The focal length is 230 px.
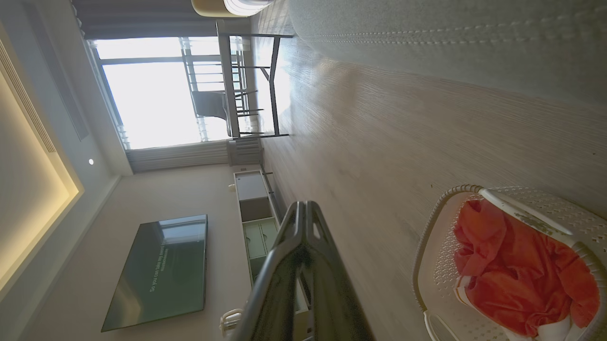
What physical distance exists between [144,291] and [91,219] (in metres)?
1.614

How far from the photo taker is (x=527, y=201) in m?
0.321

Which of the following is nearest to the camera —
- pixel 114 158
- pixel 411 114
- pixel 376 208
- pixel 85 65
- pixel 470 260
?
pixel 470 260

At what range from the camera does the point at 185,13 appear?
117.57 inches

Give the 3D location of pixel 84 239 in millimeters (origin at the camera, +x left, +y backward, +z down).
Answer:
(2351, -2454, 758)

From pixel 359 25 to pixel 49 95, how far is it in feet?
12.260

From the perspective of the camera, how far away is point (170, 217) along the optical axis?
2.778m

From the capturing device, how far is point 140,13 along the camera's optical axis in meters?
2.860

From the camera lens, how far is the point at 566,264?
11.86 inches

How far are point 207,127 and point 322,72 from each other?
10.076 feet

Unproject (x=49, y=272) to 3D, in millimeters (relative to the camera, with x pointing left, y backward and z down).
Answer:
(2405, -2113, 978)

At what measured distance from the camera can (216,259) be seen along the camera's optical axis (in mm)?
2265

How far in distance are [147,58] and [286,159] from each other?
104.31 inches

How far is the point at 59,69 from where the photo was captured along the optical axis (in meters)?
2.695

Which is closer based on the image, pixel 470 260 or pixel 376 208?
pixel 470 260

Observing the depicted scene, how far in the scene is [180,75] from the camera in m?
3.393

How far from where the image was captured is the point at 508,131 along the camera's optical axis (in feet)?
1.343

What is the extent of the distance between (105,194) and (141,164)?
2.083ft

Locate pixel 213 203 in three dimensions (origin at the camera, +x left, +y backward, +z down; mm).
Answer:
(1154, -3012, 442)

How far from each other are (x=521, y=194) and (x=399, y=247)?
1.505 ft

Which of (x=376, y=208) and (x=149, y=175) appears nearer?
(x=376, y=208)

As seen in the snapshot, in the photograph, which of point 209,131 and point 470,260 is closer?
point 470,260

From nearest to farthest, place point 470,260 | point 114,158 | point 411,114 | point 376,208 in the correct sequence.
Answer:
1. point 470,260
2. point 411,114
3. point 376,208
4. point 114,158
